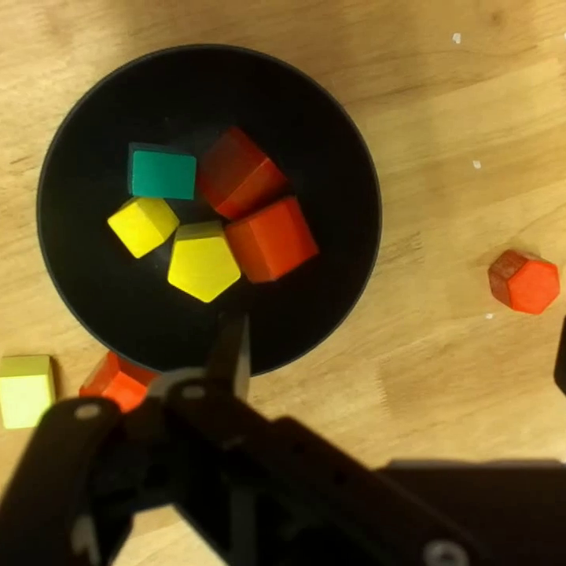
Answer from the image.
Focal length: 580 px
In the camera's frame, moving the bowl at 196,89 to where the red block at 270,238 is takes 0.039 m to the right, 0.080 m down and 0.011 m forward.
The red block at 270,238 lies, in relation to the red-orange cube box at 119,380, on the right side of it in the image.
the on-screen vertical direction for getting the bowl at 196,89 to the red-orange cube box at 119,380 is down
